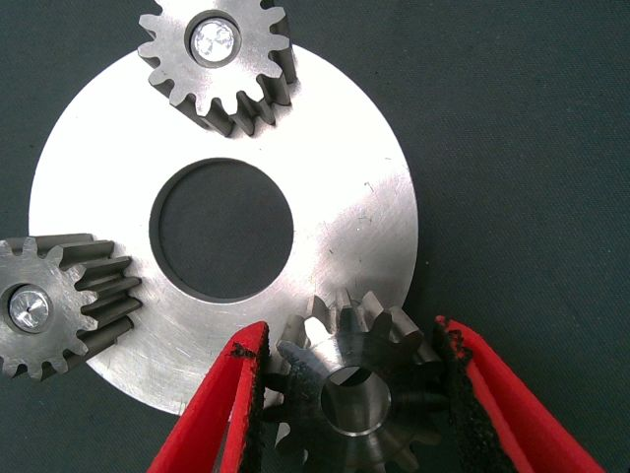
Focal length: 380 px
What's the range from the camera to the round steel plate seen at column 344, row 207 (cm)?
13.2 centimeters.
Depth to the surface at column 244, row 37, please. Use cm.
10.4 centimeters.
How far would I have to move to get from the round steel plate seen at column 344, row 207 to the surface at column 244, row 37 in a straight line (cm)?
6.1 centimeters.
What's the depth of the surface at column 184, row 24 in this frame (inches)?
4.1 inches.
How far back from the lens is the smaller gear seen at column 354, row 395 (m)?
0.089 meters.
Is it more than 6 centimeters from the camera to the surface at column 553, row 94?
Yes.
